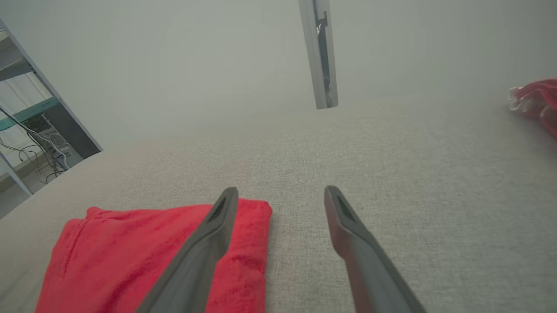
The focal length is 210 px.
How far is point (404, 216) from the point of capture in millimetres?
167

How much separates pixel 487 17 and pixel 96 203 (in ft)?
2.905

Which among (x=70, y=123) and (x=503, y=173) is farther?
(x=70, y=123)

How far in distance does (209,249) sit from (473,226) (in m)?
0.178

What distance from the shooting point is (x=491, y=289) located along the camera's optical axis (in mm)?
119

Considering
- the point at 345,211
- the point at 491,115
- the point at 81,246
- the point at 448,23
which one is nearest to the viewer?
the point at 345,211

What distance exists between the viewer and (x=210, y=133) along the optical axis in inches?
16.78

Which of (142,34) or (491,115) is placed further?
(142,34)

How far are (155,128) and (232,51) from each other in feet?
1.476

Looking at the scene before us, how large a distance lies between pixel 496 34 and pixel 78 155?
194.1 cm

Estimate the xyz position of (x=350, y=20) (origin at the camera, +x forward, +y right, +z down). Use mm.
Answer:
(549, 183, -395)

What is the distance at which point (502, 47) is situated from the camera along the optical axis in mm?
506

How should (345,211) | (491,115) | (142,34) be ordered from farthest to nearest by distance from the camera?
(142,34)
(491,115)
(345,211)

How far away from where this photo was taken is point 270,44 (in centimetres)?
60.9

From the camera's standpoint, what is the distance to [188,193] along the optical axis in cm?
26.8

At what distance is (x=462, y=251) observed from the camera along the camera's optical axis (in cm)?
13.8

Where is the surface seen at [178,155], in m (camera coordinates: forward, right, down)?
(0.375, -0.176, -0.031)

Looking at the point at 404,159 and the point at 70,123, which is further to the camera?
the point at 70,123

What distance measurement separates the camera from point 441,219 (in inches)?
6.22

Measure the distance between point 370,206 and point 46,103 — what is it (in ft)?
5.595

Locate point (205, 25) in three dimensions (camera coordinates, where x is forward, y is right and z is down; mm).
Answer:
(604, -211, -421)

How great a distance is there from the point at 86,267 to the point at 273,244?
0.157 metres

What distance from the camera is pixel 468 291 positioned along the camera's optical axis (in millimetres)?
121
